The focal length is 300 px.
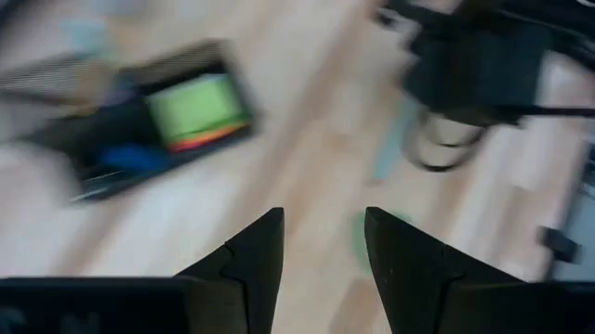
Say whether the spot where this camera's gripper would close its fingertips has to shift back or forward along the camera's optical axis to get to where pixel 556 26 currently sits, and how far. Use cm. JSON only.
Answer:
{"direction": "forward", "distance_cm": 9.5}

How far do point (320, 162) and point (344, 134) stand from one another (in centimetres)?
5.1

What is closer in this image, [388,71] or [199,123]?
[199,123]

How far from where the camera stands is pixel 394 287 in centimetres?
8.1

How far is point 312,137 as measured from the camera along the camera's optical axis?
382mm

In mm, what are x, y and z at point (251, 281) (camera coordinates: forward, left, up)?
(61, 10, -23)

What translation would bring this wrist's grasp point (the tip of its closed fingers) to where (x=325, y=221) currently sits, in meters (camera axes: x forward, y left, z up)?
(0.258, -0.022, -0.044)

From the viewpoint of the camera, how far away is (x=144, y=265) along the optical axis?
0.327m

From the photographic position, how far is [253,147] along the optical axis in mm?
368

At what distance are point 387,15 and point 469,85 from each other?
0.528ft

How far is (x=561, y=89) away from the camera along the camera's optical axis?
0.460 metres

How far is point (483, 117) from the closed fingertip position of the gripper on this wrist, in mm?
195

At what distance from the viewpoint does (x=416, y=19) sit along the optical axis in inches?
13.02

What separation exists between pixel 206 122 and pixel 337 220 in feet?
0.633

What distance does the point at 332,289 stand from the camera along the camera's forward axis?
355 millimetres

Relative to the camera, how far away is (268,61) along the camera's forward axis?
390mm

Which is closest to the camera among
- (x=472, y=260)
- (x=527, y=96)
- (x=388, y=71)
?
(x=472, y=260)

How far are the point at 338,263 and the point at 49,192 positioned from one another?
13.10 inches

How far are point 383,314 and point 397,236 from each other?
32.9 centimetres

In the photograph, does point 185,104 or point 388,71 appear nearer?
point 185,104

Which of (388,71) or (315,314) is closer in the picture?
(315,314)

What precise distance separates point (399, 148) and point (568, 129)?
0.281m

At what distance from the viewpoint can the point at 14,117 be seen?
0.264 m

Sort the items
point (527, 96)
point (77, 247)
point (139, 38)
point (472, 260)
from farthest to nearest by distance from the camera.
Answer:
point (139, 38) > point (77, 247) > point (527, 96) > point (472, 260)

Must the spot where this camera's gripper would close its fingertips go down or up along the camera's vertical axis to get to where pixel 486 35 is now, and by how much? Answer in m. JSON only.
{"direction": "up", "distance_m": 0.117}

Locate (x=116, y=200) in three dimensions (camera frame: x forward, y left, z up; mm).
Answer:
(333, 204, -35)

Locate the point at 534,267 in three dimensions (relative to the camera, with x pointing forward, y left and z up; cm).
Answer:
(40.1, -31.6, -13.2)
